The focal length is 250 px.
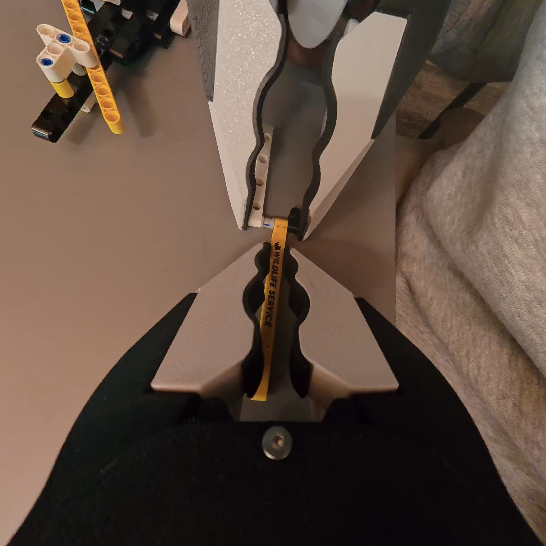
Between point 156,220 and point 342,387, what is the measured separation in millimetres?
133

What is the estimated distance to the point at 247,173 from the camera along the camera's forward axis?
4.93 inches

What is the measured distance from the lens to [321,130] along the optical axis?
18.1cm

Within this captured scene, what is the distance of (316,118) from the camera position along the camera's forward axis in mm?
183

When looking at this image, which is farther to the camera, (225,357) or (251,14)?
(251,14)

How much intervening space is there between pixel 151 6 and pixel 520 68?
21.9 centimetres

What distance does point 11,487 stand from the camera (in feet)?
0.364

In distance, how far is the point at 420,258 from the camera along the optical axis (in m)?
0.166

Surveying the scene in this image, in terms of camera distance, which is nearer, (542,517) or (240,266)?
(240,266)

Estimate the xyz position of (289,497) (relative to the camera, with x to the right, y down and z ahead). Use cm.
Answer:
(0.3, 3.9, 4.3)

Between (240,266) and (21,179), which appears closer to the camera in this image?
(240,266)

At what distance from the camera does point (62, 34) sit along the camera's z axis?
0.125 metres

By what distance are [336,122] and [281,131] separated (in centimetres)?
7.6

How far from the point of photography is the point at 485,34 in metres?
0.180

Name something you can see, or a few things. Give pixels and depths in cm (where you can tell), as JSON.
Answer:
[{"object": "white beam", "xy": [261, 180]}, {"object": "small black connector", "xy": [293, 222], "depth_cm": 15.5}, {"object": "half-built model", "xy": [89, 50], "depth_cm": 12.6}, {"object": "thin yellow strip", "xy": [271, 303]}]

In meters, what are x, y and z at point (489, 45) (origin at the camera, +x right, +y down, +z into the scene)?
(0.167, -0.175, 0.186)

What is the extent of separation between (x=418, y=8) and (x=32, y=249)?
0.657ft

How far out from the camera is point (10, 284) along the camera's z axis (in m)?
0.127
